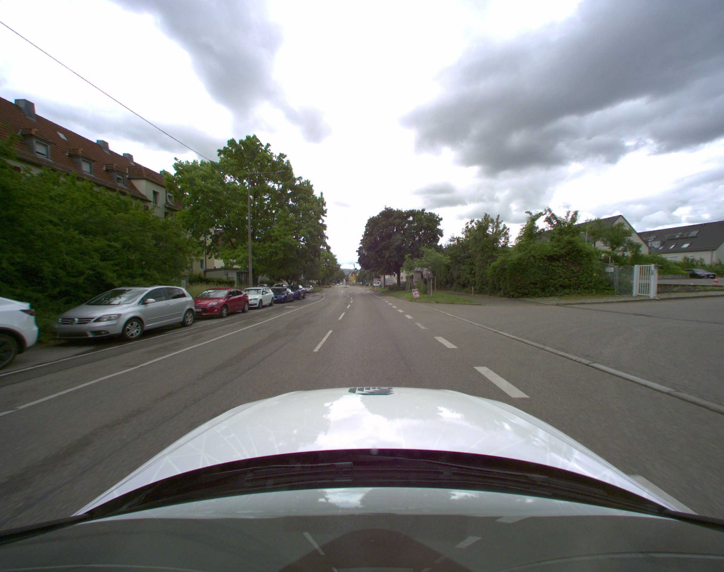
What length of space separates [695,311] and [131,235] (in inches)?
958

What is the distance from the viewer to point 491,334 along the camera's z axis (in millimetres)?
8206

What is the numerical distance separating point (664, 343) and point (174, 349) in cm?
1162

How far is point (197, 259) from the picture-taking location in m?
19.8

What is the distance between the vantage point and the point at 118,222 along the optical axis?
11742 mm

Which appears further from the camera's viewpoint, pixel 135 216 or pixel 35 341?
pixel 135 216

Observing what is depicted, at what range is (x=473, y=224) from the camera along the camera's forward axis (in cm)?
2743

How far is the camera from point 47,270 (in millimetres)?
8728

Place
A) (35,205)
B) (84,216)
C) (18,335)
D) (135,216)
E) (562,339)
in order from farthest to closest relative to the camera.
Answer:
(135,216), (84,216), (35,205), (562,339), (18,335)

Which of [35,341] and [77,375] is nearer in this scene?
[77,375]

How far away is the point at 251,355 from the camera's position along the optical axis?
6.13 metres

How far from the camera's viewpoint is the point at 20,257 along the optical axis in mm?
7445

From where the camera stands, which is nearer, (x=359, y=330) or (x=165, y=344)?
(x=165, y=344)

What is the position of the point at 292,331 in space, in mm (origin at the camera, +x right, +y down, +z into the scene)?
(-2589, 1614, 9427)

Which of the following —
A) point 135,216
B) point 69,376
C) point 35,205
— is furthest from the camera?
point 135,216

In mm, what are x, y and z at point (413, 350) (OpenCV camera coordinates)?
(1106, 1534, 6403)

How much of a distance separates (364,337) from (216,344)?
13.4 ft

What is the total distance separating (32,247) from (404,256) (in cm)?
3832

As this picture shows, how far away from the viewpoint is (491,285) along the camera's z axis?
76.4 feet

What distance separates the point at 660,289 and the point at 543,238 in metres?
7.21

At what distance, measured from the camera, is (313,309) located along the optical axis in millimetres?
17923

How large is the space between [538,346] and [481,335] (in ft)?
6.12

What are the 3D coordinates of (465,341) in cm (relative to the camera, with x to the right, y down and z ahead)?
(261, 151, 719)
